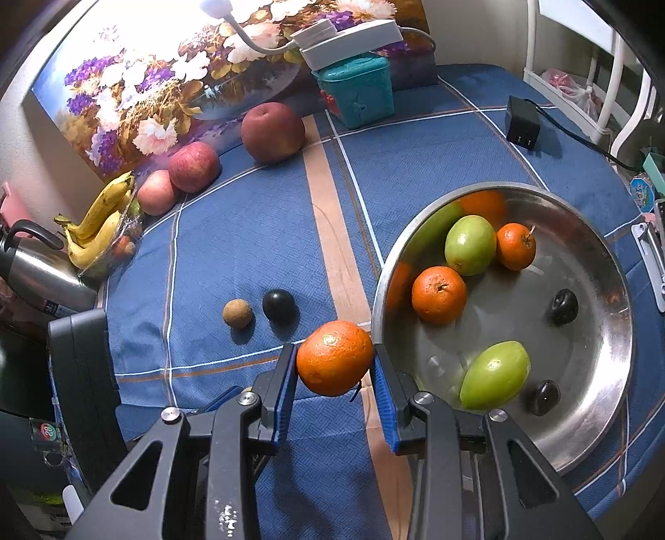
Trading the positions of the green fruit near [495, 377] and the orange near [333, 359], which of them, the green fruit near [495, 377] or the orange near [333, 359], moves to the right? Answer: the orange
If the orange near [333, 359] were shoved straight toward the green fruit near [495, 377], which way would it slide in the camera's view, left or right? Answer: right
